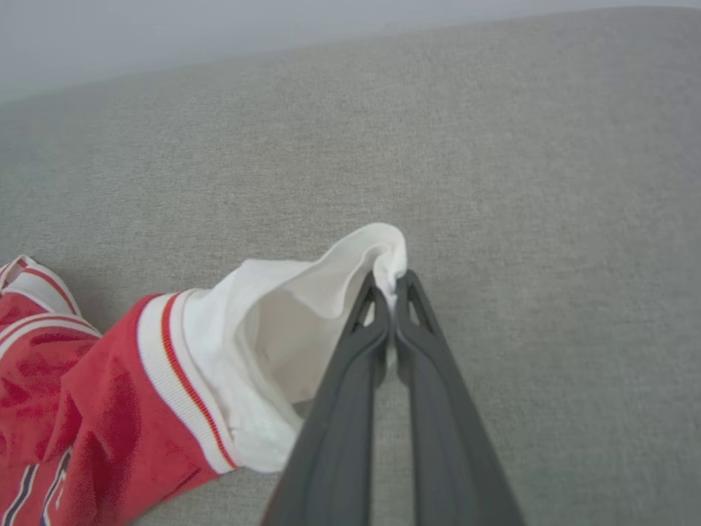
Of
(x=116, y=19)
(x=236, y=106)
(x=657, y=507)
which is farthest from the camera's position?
(x=116, y=19)

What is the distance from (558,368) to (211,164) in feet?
0.825

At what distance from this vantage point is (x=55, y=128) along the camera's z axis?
34.1 centimetres

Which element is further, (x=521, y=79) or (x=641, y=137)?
(x=521, y=79)

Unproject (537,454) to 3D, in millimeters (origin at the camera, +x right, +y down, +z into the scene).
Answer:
(81, 84, 147)

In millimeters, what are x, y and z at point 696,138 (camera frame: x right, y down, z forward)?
(214, -77, 193)

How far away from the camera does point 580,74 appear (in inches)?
9.18

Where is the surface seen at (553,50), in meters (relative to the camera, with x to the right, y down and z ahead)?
(0.155, -0.163, 0.252)

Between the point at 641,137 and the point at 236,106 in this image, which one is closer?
the point at 641,137

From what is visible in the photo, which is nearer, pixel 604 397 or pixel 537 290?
pixel 604 397

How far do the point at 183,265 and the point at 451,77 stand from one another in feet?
0.742

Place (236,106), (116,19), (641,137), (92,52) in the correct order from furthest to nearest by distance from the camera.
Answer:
(92,52), (116,19), (236,106), (641,137)

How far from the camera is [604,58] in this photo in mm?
238

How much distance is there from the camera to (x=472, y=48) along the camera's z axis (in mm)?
271

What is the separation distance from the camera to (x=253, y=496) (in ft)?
0.548

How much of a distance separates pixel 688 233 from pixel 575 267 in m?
0.067

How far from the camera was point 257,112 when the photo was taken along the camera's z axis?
28.1 centimetres

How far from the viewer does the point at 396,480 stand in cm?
15.6

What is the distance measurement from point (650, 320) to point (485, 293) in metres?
0.079

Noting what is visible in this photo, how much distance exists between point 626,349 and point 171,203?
0.282 metres

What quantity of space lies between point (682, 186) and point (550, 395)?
14.6 centimetres

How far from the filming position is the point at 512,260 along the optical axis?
0.182 metres

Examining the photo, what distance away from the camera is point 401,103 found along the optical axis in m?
0.252
